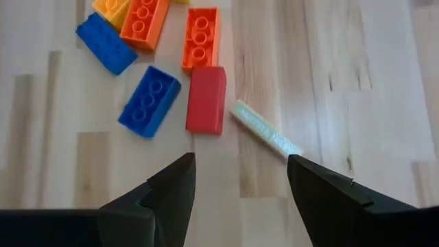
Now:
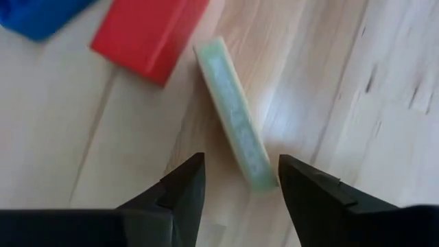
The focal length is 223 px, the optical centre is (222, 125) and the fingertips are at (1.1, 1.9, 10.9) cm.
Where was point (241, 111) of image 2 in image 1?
[267, 127]
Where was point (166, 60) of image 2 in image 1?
[219, 120]
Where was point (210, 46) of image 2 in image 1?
[237, 106]
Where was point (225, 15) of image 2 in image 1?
[237, 86]
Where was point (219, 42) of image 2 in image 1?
[240, 102]
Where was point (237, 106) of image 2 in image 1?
[264, 125]
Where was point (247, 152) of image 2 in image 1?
[280, 144]
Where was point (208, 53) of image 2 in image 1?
[237, 109]
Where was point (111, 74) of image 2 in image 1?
[191, 138]
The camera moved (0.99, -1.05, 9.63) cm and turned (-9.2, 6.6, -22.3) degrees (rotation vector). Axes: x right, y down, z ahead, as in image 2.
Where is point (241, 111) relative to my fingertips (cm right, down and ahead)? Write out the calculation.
Same point in image 1: (267, 127)
Lens distortion: small
Corrected for the turn = (267, 127) rotated by (9.2, -6.6, 22.3) degrees = (244, 104)
Parallax in y = 104 - 111 = -7 px, too small to triangulate
Estimated depth ≈ 10.1 cm
Right of the camera = (x - centre x) * depth / focal length = (241 - 222) * 10.1 / 223 = 0.9 cm
Down from the camera = (y - centre y) * depth / focal length = (111 - 125) * 10.1 / 223 = -0.6 cm
Offset = (right, down, depth) - fingertips = (0.9, -0.6, 10.1) - (1.1, 1.9, 10.9) = (-0.2, -2.5, -0.8) cm
Between the fingers? no
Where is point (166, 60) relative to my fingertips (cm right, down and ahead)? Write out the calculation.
Same point in image 1: (219, 120)
Lens distortion: small
Corrected for the turn = (219, 120) rotated by (9.2, -6.6, 22.3) degrees = (203, 79)
Parallax in x = 203 - 166 = 37 px
Pixels from centre = 203 - 222 = -19 px
Depth = (focal length * move right - pixels from centre * move ahead) / parallax = (223 * 0.99 - (-19) * 9.63) / 37 = (220.77 - (-182.97)) / 37 = 403.74 / 37 = 10.9 cm
Right of the camera = (x - centre x) * depth / focal length = (166 - 222) * 10.9 / 223 = -2.7 cm
Down from the camera = (y - centre y) * depth / focal length = (60 - 125) * 10.9 / 223 = -3.2 cm
Offset = (right, down, depth) - fingertips = (-2.7, -3.2, 10.9) - (1.1, 1.9, 10.9) = (-3.8, -5.1, 0.0) cm
Between the fingers? no
